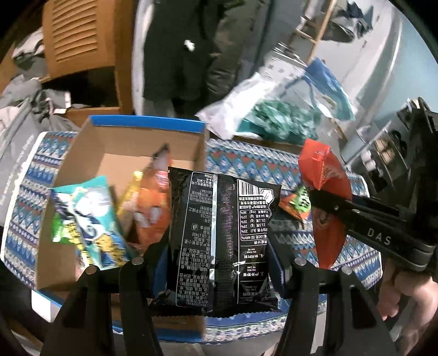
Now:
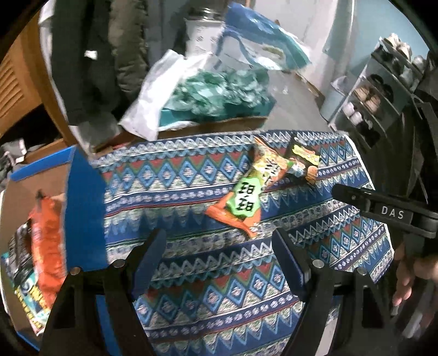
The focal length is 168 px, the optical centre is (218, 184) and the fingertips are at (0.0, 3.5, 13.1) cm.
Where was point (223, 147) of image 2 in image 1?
[288, 163]
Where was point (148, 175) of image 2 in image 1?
[240, 166]
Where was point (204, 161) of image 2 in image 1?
[276, 169]
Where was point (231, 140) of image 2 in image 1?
[293, 160]
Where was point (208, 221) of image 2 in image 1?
[276, 210]
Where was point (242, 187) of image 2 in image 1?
[304, 191]
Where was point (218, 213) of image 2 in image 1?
[284, 206]
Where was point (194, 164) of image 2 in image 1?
[270, 169]
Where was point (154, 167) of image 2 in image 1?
[244, 162]
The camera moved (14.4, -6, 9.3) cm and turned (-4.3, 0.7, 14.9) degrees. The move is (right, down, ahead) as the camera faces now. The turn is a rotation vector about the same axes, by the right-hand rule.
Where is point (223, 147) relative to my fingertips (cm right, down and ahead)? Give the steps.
Same point in image 1: (288, 163)
Lens distortion: too large to triangulate
Estimated depth ≈ 30.6 cm
Right of the camera = (x - centre x) · depth / focal length = (223 - 218) · 30.6 / 168 = 0.9 cm
Down from the camera = (y - centre y) · depth / focal length = (147 - 184) · 30.6 / 168 = -6.7 cm
From the fingertips = (right, down, depth) - fingertips = (0.9, -6.7, 30.6) - (0.0, 3.5, 13.1) = (0.9, -10.2, 17.5) cm
Would the fingertips close on that exact spot? no
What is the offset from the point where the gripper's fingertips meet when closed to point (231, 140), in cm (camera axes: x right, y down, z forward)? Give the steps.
Same point in image 1: (293, 160)
Lens distortion: too large to triangulate
Estimated depth ≈ 31.1 cm
Right of the camera ≈ 2.6 cm
Down from the camera ≈ -8.3 cm
From the fingertips = (right, down, depth) - fingertips = (2.6, -8.3, 31.1) - (0.0, 3.5, 13.1) = (2.6, -11.8, 18.0) cm
Would the fingertips close on that exact spot? no
